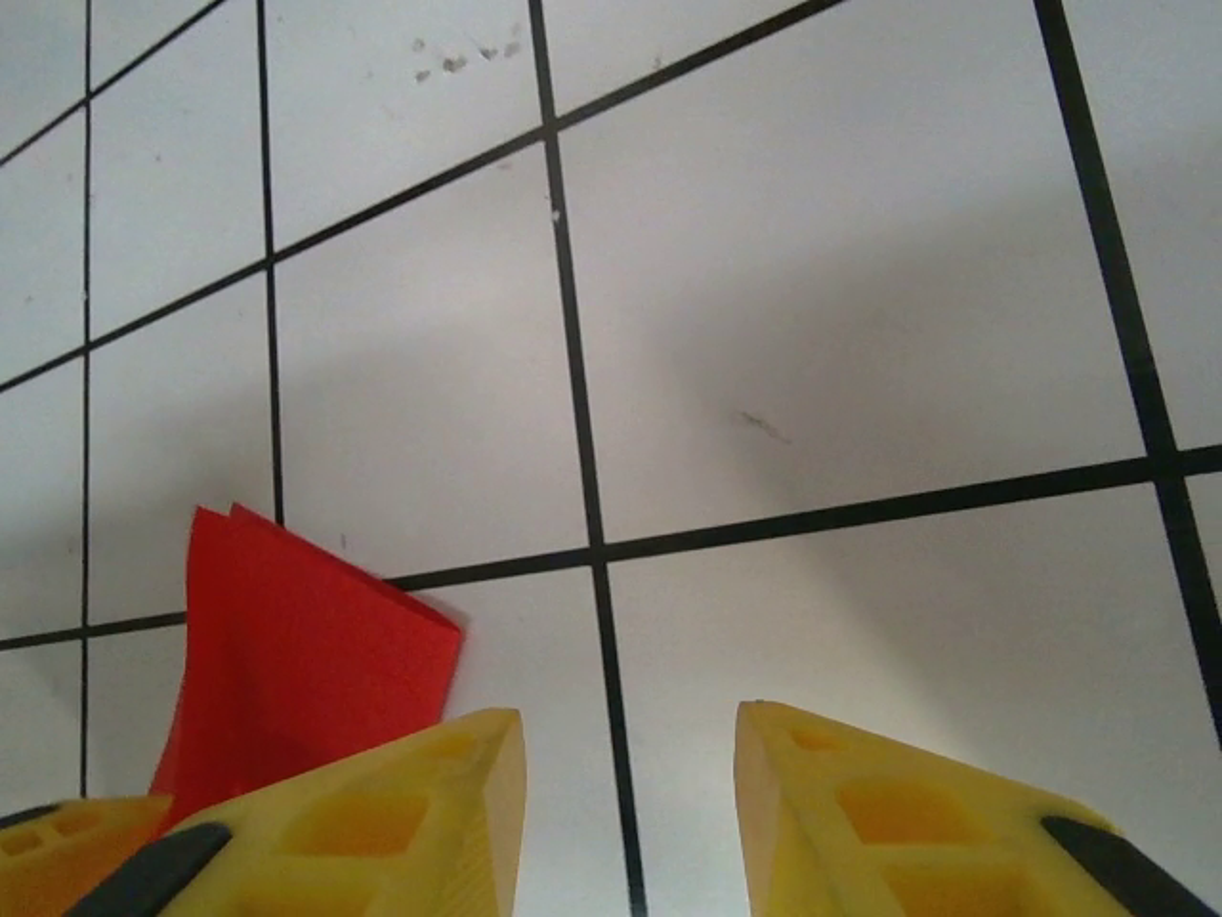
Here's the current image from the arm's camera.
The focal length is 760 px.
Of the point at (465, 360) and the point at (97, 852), the point at (465, 360) is lower.
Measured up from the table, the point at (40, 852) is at forty-three millimetres.
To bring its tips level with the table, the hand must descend fifty-four millimetres.
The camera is one hundred forty millimetres above the table.
